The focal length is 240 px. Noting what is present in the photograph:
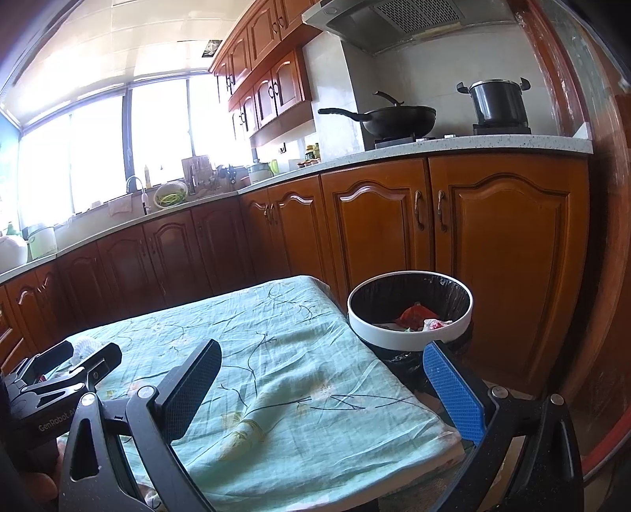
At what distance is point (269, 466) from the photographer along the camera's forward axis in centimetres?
15.9

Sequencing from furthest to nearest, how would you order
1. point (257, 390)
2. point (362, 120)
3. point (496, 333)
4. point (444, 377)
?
1. point (362, 120)
2. point (496, 333)
3. point (257, 390)
4. point (444, 377)

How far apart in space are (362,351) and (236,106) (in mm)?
2314

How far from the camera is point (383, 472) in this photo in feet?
0.458

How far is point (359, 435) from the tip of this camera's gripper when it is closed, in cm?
13.2

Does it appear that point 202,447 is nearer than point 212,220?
Yes

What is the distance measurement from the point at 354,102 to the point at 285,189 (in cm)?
55.9

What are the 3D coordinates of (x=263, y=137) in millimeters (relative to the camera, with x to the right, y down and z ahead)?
(-503, -1184, 1890)

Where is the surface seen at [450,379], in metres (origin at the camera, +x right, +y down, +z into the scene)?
(0.050, 0.043, 0.078)

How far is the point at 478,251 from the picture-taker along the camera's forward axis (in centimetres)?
54.0

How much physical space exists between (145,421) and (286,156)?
2153mm

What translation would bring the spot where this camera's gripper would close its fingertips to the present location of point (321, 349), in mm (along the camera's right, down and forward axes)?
(1, 72, 190)

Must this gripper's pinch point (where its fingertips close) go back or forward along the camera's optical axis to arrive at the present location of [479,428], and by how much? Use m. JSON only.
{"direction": "back", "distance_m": 0.077}

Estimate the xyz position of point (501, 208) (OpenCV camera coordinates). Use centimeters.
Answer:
(43.5, -15.0, 45.3)

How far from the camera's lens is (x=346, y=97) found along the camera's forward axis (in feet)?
3.225

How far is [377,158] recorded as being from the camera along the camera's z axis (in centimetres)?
65.8

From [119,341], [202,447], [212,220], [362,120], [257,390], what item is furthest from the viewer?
[212,220]

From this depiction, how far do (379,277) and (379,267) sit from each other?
0.405 m

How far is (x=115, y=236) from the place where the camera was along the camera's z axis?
3.613 feet

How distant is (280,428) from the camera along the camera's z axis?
0.665ft

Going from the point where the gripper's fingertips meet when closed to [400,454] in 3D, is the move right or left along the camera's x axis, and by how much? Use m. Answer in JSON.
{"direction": "right", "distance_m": 0.066}

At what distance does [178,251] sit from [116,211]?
80.6cm

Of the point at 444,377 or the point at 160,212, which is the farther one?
the point at 160,212

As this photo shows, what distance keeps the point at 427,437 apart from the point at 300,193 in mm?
1017

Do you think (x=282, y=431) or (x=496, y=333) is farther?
(x=496, y=333)

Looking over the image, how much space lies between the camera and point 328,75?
0.996 meters

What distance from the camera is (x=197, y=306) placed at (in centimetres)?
52.9
